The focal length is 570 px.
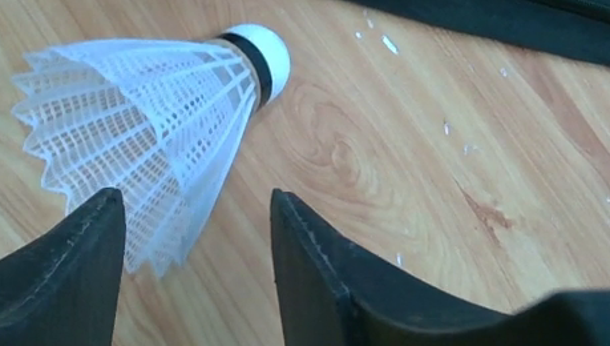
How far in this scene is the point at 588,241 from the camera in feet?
0.819

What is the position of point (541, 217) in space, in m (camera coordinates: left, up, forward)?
(-0.089, -0.016, 0.241)

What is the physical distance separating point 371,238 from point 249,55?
80 millimetres

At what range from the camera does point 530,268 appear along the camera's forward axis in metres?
0.234

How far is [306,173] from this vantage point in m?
0.195

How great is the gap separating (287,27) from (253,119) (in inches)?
1.46

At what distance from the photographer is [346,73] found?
0.684ft

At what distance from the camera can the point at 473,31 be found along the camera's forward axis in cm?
23.5

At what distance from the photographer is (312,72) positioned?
20.2cm

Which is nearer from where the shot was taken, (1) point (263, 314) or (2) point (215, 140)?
(2) point (215, 140)

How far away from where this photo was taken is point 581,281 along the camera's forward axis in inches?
9.64

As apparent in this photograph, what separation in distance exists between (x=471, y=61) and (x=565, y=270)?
3.46 inches

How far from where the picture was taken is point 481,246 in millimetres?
225

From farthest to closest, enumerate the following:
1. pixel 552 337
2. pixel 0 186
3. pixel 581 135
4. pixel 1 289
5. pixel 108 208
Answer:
pixel 581 135
pixel 0 186
pixel 108 208
pixel 1 289
pixel 552 337

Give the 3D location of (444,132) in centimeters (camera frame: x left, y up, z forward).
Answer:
(-5.1, 1.6, 22.5)

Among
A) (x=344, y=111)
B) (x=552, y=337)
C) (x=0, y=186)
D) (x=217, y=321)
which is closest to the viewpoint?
(x=552, y=337)

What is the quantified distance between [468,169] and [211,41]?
0.379 feet

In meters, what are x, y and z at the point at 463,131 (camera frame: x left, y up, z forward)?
(-0.058, 0.016, 0.229)

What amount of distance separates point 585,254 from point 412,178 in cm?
8.3

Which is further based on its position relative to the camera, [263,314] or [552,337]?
[263,314]

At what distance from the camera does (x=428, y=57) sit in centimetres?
22.7

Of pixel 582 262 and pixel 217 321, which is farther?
pixel 582 262

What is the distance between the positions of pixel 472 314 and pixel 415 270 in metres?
0.135
